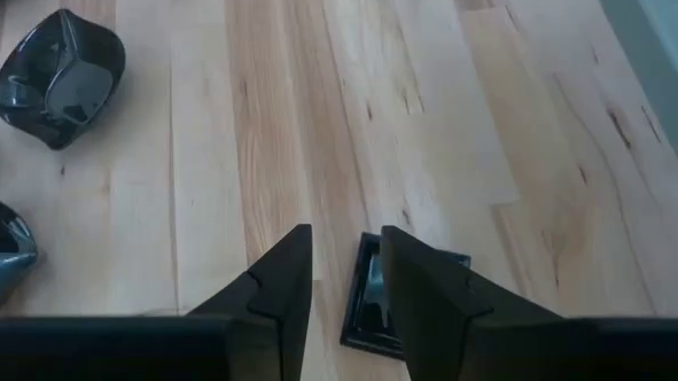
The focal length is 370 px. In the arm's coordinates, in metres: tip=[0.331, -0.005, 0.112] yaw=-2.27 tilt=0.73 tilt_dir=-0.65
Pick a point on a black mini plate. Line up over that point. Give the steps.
Black mini plate: pixel (62, 70)
Going straight down, the gripper lands at: (336, 283)
Gap right in the image: about -0.197 m
Gap up in the image: about 0.148 m
Image right, in the arm's axes = (cos(yaw), sin(yaw)) = (cos(-2.27), sin(-2.27)) = (-0.644, -0.765)
Image up, in the arm's axes = (-sin(yaw), cos(yaw)) = (0.765, -0.644)
Move = gap right * image right + gap up * image up = -0.197 * (-0.644, -0.765) + 0.148 * (0.765, -0.644) = (0.240, 0.055) m
Goal = tip + move = (0.331, -0.005) + (0.240, 0.055) = (0.571, 0.050) m
Length of the move = sqrt(0.240^2 + 0.055^2) = 0.246 m
Already lined up (within 0.02 m)? 0.246 >= 0.02, so no
